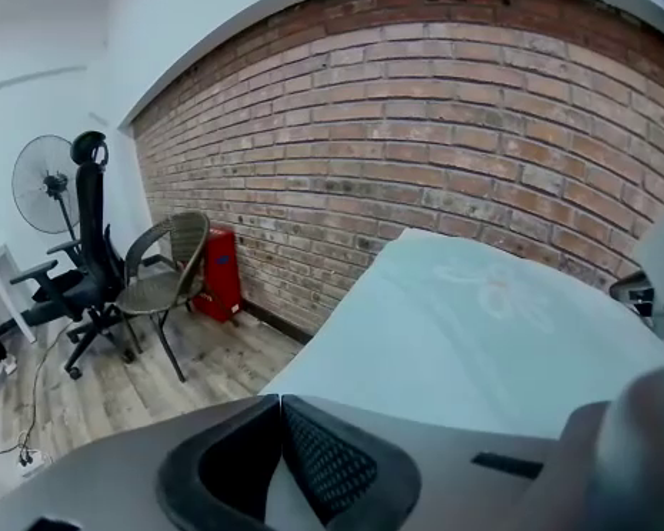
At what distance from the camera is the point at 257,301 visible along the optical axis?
126.4 cm

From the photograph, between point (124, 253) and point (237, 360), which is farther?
point (124, 253)

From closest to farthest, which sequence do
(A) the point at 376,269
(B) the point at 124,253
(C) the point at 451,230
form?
(A) the point at 376,269
(C) the point at 451,230
(B) the point at 124,253

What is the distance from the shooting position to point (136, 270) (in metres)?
0.873

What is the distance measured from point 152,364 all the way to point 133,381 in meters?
0.141

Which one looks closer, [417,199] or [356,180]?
[417,199]

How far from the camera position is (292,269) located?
1009mm

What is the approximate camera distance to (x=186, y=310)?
1293 mm

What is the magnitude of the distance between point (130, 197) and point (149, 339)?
158.8cm

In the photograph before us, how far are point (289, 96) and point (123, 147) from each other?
1995mm

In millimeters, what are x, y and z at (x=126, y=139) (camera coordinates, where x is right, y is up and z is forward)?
(-1873, 1325, 1366)

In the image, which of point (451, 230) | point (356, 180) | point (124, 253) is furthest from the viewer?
point (124, 253)

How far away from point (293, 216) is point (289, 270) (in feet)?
0.885

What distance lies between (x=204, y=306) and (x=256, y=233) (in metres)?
0.679

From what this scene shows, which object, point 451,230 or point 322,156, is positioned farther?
point 322,156

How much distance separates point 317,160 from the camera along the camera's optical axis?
751 mm

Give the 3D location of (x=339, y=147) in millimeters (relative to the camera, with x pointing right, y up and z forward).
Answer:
(35, 394, 698)

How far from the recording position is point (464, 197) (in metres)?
0.582

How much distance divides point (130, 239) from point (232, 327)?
1701 millimetres

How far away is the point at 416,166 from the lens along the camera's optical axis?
615 millimetres

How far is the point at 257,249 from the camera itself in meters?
1.081

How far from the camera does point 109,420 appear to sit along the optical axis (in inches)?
19.24

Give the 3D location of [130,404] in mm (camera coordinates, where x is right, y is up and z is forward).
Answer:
(-909, -643, 597)
